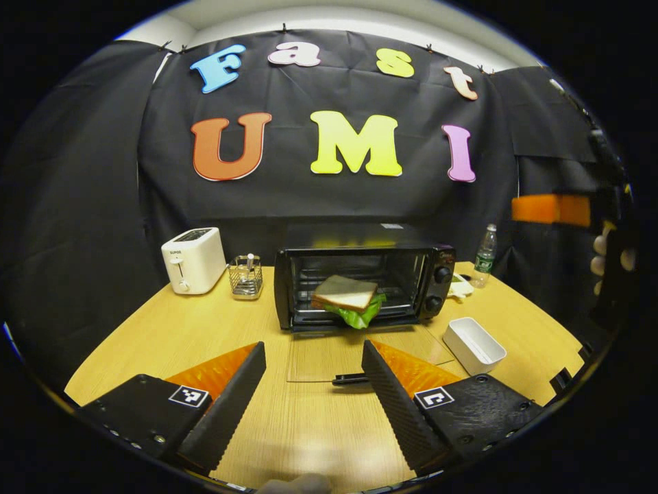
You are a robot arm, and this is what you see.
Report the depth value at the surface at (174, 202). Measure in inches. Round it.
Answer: 25 inches.
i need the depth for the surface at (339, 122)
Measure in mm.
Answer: 657 millimetres.
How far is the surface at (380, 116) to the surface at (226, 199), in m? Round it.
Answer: 0.65 metres.
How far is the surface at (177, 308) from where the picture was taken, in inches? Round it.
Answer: 16 inches.
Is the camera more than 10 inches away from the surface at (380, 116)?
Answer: Yes.
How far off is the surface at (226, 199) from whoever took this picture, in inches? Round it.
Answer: 26 inches.
